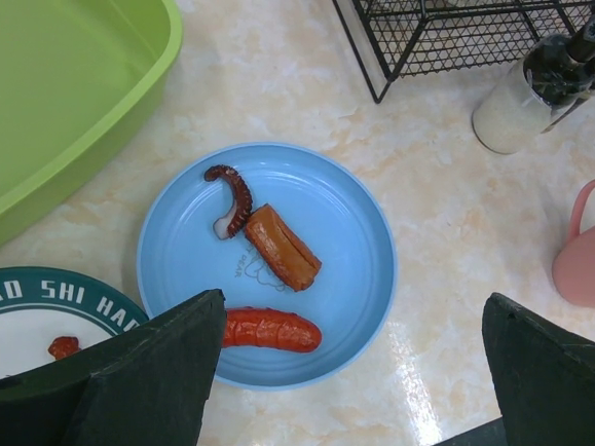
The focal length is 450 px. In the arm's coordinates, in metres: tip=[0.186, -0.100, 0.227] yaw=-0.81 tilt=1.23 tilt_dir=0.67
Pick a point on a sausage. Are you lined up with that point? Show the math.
Sausage: pixel (264, 328)
Going straight down, the gripper lands at: (282, 362)
Offset right in the image ≈ -0.016 m
Offset up in the image ≈ 0.022 m
Image right, in the arm's axes = (cos(yaw), sin(yaw)) = (cos(-0.81), sin(-0.81)) = (0.689, -0.724)
Image up, in the arm's axes = (-sin(yaw), cos(yaw)) = (0.724, 0.689)
Move = offset right * image right + offset up * image up = -0.016 * (0.689, -0.724) + 0.022 * (0.724, 0.689) = (0.005, 0.027) m
Target = tip + move = (0.186, -0.100) + (0.005, 0.027) = (0.191, -0.073) m
Length of the move = sqrt(0.005^2 + 0.027^2) = 0.027 m
Lined up (within 0.02 m)? 0.027 >= 0.02, so no
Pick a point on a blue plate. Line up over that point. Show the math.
Blue plate: pixel (189, 262)
Going straight down, the gripper lands at: (282, 362)
Offset right in the image ≈ -0.076 m
Offset up in the image ≈ 0.074 m
Image right, in the arm's axes = (cos(yaw), sin(yaw)) = (cos(-0.81), sin(-0.81)) = (0.689, -0.724)
Image up, in the arm's axes = (-sin(yaw), cos(yaw)) = (0.724, 0.689)
Move = offset right * image right + offset up * image up = -0.076 * (0.689, -0.724) + 0.074 * (0.724, 0.689) = (0.001, 0.106) m
Target = tip + move = (0.186, -0.100) + (0.001, 0.106) = (0.187, 0.006) m
Length of the move = sqrt(0.001^2 + 0.106^2) = 0.106 m
Lined up already (within 0.02 m)? 0.106 >= 0.02, so no
